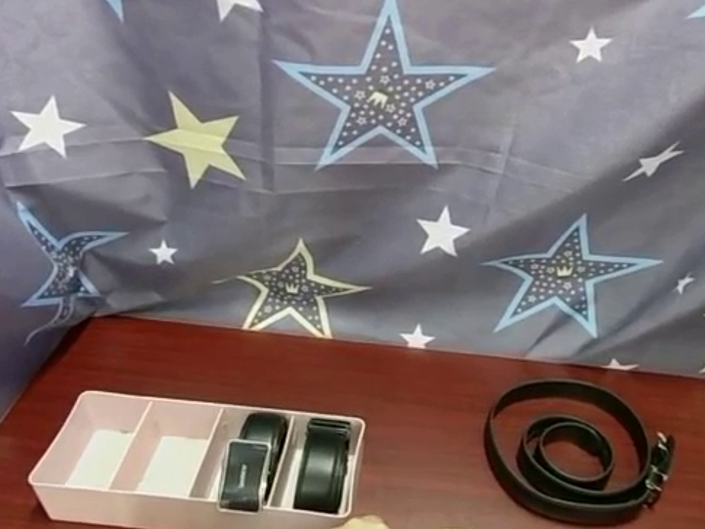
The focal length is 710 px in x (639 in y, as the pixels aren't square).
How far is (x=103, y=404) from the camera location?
0.73m

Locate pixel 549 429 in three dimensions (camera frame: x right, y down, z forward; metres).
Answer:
(0.209, 0.194, 0.744)

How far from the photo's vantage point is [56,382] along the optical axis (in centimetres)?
84.6

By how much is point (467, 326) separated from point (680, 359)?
0.839 feet

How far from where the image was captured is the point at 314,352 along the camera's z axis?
2.947 feet

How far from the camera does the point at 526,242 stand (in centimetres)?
77.9

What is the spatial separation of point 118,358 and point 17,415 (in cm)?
13.0

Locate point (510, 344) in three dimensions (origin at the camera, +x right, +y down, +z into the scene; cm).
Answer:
(19.7, 11.1, 87.3)

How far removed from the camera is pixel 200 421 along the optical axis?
74.7 cm

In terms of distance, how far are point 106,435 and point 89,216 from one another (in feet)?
0.88

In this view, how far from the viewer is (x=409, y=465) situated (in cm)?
75.1

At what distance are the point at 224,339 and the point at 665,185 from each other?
0.55 metres

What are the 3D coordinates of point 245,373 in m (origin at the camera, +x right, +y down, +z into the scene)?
(-0.128, 0.146, 0.867)

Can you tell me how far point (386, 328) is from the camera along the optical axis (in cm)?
88.6

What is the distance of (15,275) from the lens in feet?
2.24

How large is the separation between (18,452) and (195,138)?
40.7cm

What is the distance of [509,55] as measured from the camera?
647 mm
